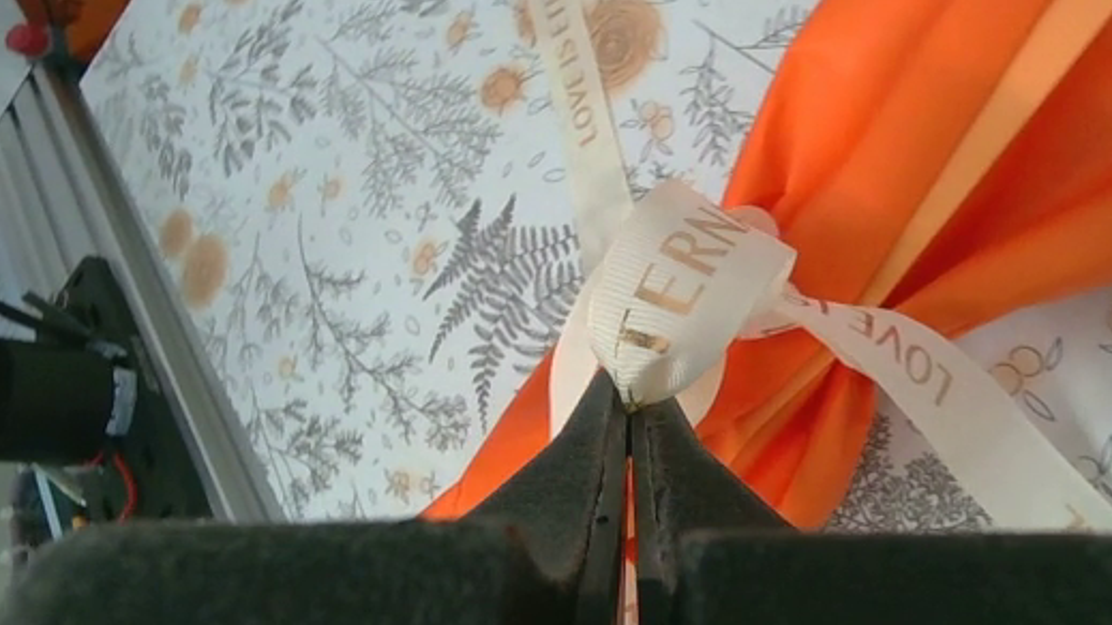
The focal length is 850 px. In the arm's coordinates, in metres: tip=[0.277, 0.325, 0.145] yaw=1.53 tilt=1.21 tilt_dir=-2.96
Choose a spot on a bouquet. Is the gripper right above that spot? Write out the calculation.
Bouquet: pixel (1025, 52)
Spot straight below the gripper: (806, 435)
Offset right in the picture ≈ 0.065 m
Offset up in the picture ≈ 0.083 m
Picture right, in the arm's axes = (cos(yaw), sin(yaw)) = (cos(1.53), sin(1.53)) = (0.041, 0.999)
Picture up, in the arm's axes = (-sin(yaw), cos(yaw)) = (-0.999, 0.041)
Move = offset right × picture right + offset up × picture up = 0.065 × (0.041, 0.999) + 0.083 × (-0.999, 0.041) = (-0.080, 0.068) m
New position = tip + move = (0.277, 0.325) + (-0.080, 0.068) = (0.197, 0.393) m
Distance to move = √((-0.080)² + 0.068²) = 0.105 m
Lined up (within 0.02 m)? 0.105 ≥ 0.02, so no
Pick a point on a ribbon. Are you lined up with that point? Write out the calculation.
Ribbon: pixel (682, 277)
Spot straight below the gripper: (806, 435)
Offset right in the picture ≈ 0.019 m (measured in the arm's xy plane; from this camera angle, the point appears left of the landing spot)
Offset up in the picture ≈ 0.013 m
Picture right, in the arm's axes = (cos(yaw), sin(yaw)) = (cos(1.53), sin(1.53)) = (0.041, 0.999)
Picture up, in the arm's axes = (-sin(yaw), cos(yaw)) = (-0.999, 0.041)
Move = offset right × picture right + offset up × picture up = 0.019 × (0.041, 0.999) + 0.013 × (-0.999, 0.041) = (-0.012, 0.020) m
New position = tip + move = (0.277, 0.325) + (-0.012, 0.020) = (0.265, 0.345) m
Distance to move = √((-0.012)² + 0.020²) = 0.023 m
Lined up (within 0.02 m)? 0.023 ≥ 0.02, so no
